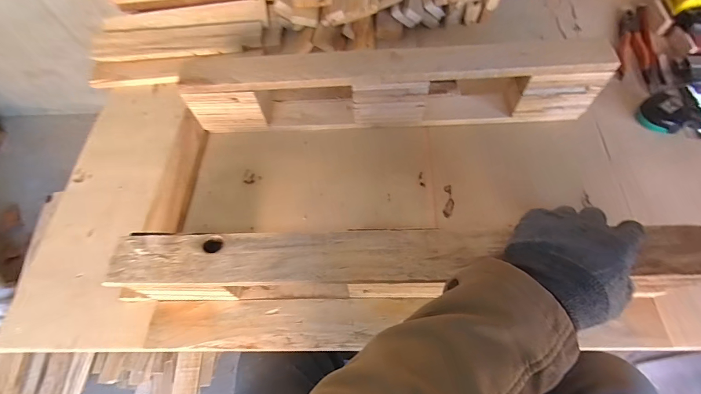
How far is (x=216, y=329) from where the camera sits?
0.424 metres

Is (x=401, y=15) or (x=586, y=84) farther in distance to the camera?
(x=401, y=15)

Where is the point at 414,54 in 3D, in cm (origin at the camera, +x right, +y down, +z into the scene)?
(9.8, -21.7, 49.9)

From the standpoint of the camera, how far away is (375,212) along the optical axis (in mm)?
510

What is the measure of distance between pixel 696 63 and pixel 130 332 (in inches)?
38.16

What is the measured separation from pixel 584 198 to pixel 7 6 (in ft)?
5.554

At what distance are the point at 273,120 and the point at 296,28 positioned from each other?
9.72 inches

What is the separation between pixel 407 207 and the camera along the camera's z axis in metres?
0.512

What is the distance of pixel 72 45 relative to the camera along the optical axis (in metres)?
1.183

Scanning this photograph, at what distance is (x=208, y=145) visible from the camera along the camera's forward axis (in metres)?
0.574

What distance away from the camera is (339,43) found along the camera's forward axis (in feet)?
2.207

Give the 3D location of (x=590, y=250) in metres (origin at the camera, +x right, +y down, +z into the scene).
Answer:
(0.214, 0.047, 0.291)

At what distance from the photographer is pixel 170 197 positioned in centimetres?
52.0

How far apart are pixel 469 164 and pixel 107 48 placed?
2.534 ft

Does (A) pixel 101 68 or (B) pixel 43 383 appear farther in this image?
(B) pixel 43 383

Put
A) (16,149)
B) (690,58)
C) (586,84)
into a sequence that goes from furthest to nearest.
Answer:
1. (16,149)
2. (690,58)
3. (586,84)

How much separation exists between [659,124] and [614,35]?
218mm

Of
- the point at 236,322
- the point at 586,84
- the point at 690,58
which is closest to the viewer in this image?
the point at 236,322

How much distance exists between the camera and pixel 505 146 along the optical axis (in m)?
0.564

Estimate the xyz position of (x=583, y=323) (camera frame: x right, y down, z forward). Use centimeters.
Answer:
(19.9, 10.8, 27.9)

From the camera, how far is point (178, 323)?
0.430m

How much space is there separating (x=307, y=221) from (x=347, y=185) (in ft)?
0.289

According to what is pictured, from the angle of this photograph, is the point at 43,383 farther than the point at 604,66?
Yes
